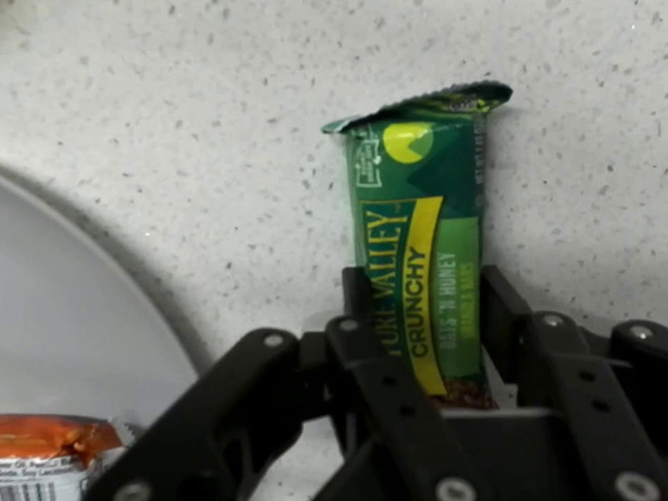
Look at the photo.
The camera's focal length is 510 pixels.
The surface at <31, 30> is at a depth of 16 centimetres.
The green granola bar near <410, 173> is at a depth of 15 centimetres.
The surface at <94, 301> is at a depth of 18 centimetres.
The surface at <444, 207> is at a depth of 15 centimetres.
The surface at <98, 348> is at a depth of 19 centimetres.
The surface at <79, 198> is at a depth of 17 centimetres.
